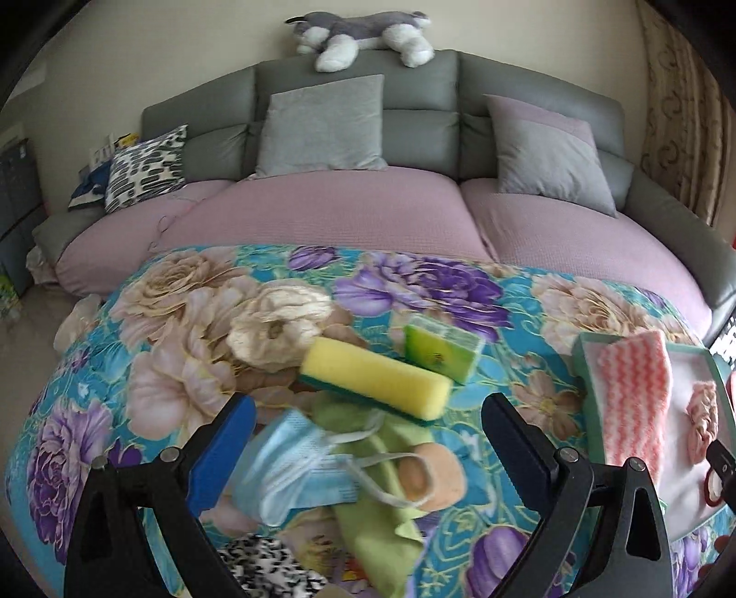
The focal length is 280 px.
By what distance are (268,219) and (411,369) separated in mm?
453

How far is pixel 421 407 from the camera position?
0.502 ft

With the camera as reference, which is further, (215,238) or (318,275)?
(215,238)

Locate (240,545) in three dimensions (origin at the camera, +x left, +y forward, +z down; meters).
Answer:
(0.079, 0.120, 0.143)

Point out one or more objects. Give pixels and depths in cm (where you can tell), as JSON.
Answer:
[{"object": "yellow sponge", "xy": [375, 375], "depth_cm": 16.6}, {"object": "peach puff", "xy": [437, 471], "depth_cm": 15.6}, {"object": "plush dog", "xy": [363, 36]}, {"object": "blue face mask", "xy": [294, 465], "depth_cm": 16.0}, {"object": "green cloth", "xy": [381, 506], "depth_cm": 14.6}, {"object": "black-and-white patterned cloth", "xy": [272, 571]}]

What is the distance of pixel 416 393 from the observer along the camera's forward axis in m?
0.156

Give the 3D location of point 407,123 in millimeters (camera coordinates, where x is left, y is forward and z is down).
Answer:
(-132, 751, -626)

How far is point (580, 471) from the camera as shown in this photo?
53 mm

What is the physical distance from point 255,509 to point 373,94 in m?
0.991

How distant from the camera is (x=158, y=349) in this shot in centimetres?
25.2

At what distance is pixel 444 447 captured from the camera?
0.587ft

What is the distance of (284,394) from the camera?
227 mm

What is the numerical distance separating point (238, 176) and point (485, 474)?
1170 mm

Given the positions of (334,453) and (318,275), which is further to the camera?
(318,275)

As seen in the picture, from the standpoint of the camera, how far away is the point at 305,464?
0.163m

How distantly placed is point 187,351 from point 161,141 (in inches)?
45.12

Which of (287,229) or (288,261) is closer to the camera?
(288,261)

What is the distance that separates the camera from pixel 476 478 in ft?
0.564
